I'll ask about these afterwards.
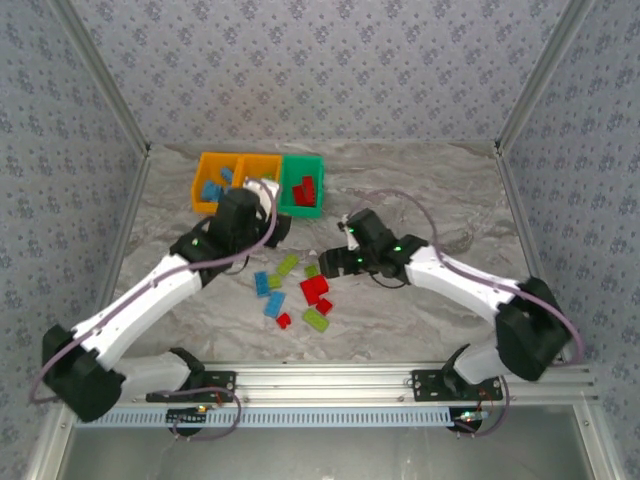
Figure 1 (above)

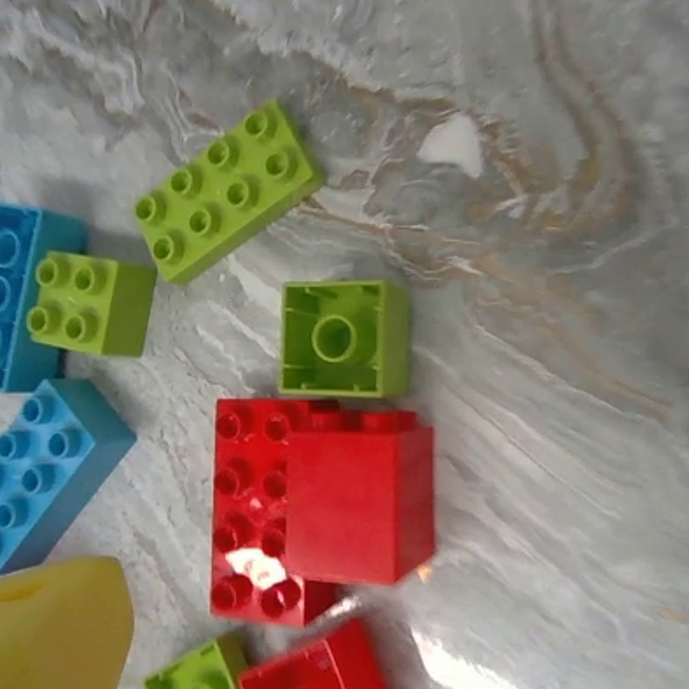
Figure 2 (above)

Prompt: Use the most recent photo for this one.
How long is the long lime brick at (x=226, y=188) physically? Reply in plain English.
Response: The span of the long lime brick at (x=226, y=188) along its longest direction is 2.5 inches.

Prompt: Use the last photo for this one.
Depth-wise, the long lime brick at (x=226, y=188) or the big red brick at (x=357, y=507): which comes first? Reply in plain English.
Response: Of the long lime brick at (x=226, y=188) and the big red brick at (x=357, y=507), the one in front from the camera's view is the big red brick.

